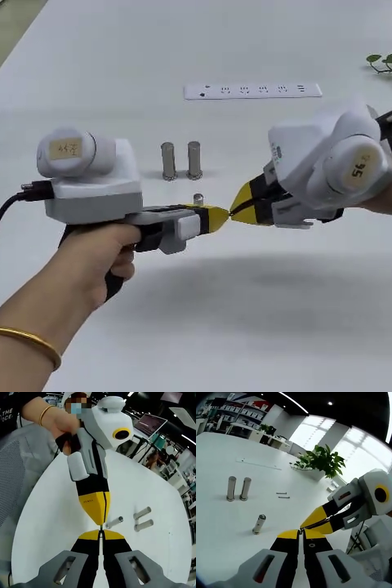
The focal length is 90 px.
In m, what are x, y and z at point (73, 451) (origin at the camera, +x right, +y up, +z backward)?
(-0.029, 0.047, -0.095)

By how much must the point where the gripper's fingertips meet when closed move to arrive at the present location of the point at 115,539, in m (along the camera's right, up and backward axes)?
(0.015, 0.013, 0.046)

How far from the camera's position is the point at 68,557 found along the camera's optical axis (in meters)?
0.047

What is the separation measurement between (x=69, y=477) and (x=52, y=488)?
0.070 meters

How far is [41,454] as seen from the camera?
0.247m

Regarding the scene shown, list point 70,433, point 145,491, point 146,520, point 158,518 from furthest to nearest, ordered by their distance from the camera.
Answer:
1. point 145,491
2. point 158,518
3. point 146,520
4. point 70,433

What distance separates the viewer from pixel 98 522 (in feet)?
0.349

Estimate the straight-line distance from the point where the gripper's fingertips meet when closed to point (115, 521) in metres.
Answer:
0.069

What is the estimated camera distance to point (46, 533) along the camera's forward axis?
154 mm

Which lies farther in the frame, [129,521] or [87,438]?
[129,521]

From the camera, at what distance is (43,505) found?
19.0 cm

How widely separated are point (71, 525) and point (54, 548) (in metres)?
0.073

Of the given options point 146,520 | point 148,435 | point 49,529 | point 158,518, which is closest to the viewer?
point 49,529

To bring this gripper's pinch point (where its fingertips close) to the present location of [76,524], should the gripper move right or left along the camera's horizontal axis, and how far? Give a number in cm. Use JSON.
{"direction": "left", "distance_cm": 5.5}

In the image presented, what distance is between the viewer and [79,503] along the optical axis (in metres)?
0.232

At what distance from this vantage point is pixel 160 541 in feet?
0.782

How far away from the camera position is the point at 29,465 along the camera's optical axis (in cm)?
20.5

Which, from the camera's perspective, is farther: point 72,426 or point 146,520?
point 146,520

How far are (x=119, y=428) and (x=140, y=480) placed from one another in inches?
15.03

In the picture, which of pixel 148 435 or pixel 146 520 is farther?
pixel 148 435

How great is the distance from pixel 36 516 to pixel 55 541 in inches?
3.05

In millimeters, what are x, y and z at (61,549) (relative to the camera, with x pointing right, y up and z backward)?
(-81, -132, -147)

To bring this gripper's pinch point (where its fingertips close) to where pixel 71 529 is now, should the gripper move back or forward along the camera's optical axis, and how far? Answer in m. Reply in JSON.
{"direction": "forward", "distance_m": 0.060}

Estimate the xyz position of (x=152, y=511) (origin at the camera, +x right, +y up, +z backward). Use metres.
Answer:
(0.239, -0.092, -0.321)

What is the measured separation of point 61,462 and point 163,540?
1.751 feet

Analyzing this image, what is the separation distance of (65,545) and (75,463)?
0.574 feet

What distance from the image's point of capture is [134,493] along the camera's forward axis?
339 mm
